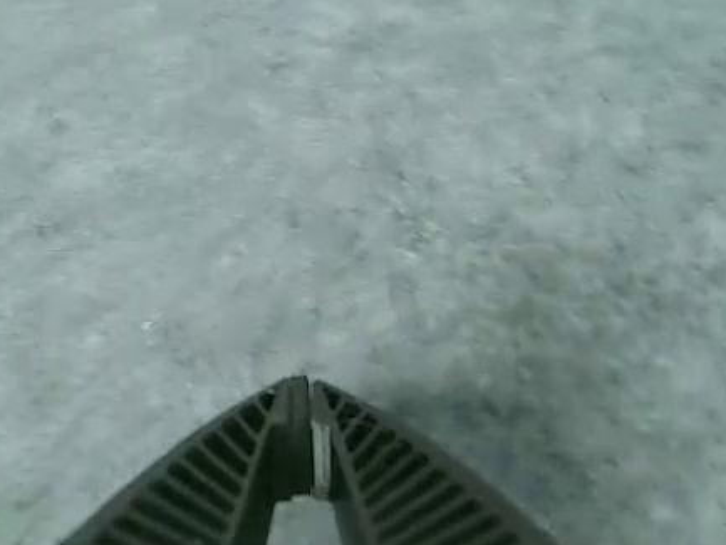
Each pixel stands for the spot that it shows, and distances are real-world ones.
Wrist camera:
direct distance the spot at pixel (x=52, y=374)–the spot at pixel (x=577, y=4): 20.3 cm
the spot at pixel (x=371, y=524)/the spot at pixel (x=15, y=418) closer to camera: the spot at pixel (x=371, y=524)
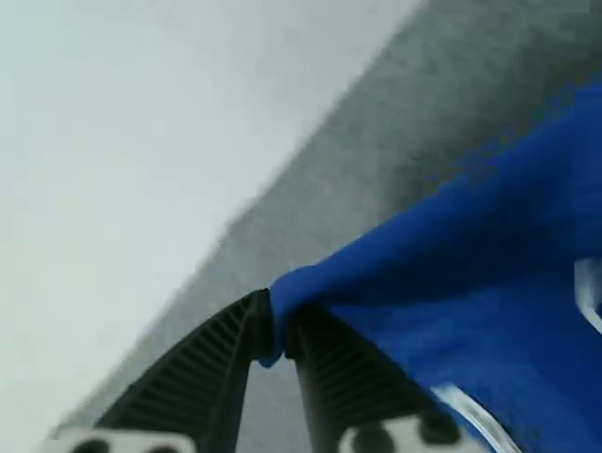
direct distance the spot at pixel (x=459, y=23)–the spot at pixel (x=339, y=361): 25.4 cm
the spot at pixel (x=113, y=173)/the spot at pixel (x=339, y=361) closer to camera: the spot at pixel (x=339, y=361)
